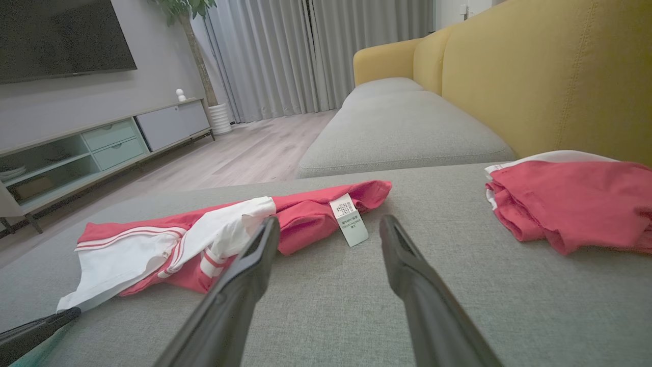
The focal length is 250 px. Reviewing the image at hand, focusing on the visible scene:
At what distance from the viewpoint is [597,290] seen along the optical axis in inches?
7.10

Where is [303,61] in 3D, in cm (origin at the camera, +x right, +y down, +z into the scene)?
(-30.7, -195.1, 341.8)

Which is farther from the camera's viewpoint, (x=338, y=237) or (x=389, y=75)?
(x=389, y=75)

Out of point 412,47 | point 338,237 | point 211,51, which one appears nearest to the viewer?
point 338,237

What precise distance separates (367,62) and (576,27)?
7.824 feet

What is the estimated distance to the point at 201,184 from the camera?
1704mm

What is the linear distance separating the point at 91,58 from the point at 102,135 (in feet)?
2.393

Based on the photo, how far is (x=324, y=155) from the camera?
67.7cm

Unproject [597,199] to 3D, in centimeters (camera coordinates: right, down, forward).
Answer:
(24.6, -0.4, 21.7)

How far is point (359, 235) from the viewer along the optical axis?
26.9 centimetres

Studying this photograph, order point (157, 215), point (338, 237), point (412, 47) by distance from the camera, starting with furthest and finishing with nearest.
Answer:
1. point (412, 47)
2. point (157, 215)
3. point (338, 237)

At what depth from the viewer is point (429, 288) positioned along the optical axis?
2.77 inches

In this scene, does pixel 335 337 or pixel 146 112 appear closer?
pixel 335 337

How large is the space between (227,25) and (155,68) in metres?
1.321

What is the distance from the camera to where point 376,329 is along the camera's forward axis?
0.615 ft

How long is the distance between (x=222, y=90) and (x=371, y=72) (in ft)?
7.772

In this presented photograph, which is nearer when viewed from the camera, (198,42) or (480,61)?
(480,61)

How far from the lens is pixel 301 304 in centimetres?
21.7

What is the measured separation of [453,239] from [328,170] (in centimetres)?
42.3

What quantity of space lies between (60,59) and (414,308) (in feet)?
9.136

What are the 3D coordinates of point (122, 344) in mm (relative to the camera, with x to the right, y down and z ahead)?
(-180, 125, 214)

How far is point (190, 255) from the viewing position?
25.1 centimetres

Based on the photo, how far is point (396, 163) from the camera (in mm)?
599
